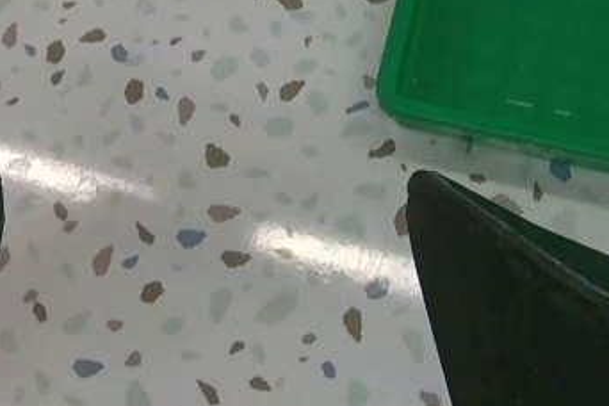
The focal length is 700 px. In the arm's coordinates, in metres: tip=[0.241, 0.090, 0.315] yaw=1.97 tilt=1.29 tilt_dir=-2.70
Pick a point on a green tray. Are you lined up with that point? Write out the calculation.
Green tray: at (581, 8)
Spot straight below the gripper: (293, 328)
Gap right in the image ~ 0.203 m
Gap up in the image ~ 0.201 m
Image right, in the arm's axes = (cos(yaw), sin(yaw)) = (cos(1.97), sin(1.97)) = (-0.389, 0.921)
Image up, in the arm's axes = (-sin(yaw), cos(yaw)) = (-0.921, -0.389)
Move = gap right * image right + gap up * image up = 0.203 * (-0.389, 0.921) + 0.201 * (-0.921, -0.389) = (-0.264, 0.109) m
Target = tip + move = (0.241, 0.090) + (-0.264, 0.109) = (-0.023, 0.199) m
Distance to move = sqrt((-0.264)**2 + 0.109**2) = 0.286 m
Lined up (within 0.02 m)? 0.286 >= 0.02, so no
